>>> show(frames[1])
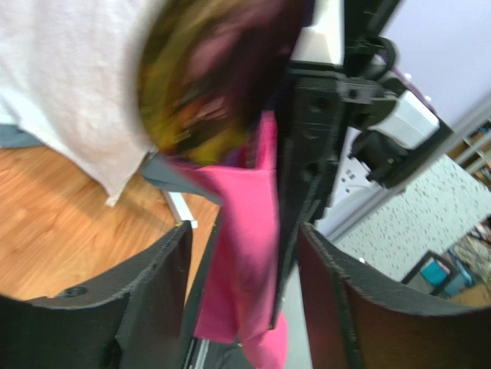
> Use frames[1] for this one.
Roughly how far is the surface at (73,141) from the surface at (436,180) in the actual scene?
239.5cm.
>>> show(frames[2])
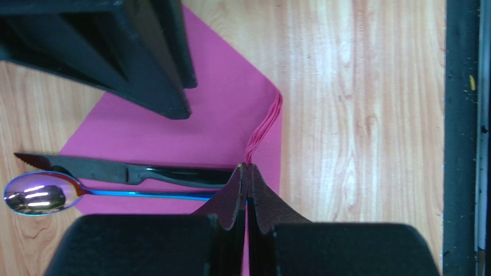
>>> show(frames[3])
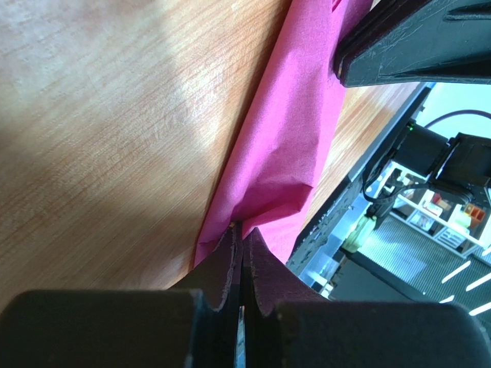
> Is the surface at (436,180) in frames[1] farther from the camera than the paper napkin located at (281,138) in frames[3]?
Yes.
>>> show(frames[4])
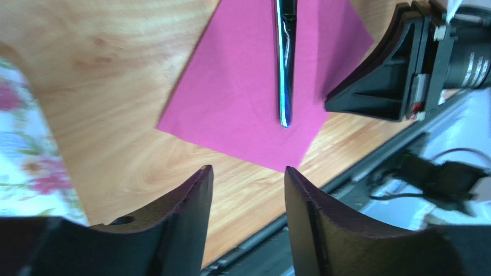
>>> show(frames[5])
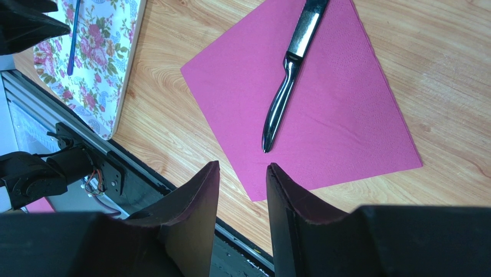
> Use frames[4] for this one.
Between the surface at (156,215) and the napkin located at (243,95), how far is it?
18.0cm.
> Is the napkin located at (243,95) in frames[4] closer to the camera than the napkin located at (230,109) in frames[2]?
No.
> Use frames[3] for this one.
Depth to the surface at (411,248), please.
430.4cm.
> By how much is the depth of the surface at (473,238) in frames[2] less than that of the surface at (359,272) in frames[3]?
388.0cm.
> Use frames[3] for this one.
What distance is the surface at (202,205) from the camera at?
11.8cm.
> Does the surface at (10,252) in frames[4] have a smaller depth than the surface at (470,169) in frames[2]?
Yes.
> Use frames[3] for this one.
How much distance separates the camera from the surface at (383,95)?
28.1cm.
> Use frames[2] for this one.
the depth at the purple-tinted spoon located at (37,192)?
20.1cm.
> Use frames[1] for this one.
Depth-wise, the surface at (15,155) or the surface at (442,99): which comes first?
The surface at (15,155).
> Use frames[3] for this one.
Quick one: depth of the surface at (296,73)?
10.2cm.
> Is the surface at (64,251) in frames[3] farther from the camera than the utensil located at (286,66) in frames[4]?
No.
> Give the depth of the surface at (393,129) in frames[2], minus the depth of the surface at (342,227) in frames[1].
-73.0cm.
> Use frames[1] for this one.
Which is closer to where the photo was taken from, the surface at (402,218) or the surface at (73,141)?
The surface at (73,141).
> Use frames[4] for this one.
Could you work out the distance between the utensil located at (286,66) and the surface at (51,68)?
18.7cm.
